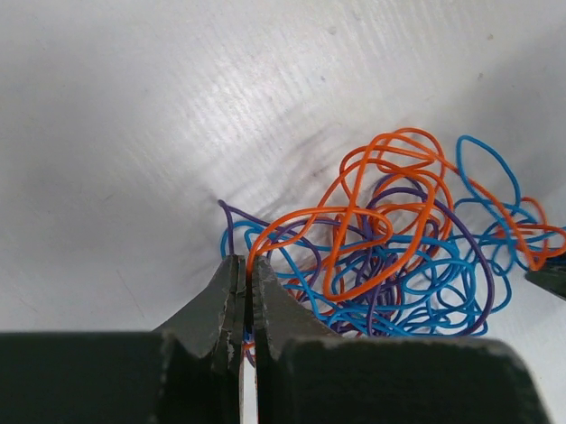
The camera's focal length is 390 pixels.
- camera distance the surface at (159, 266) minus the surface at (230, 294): 5.5 centimeters
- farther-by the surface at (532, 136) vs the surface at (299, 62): 4.6 centimeters
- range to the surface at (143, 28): 13.4 centimeters
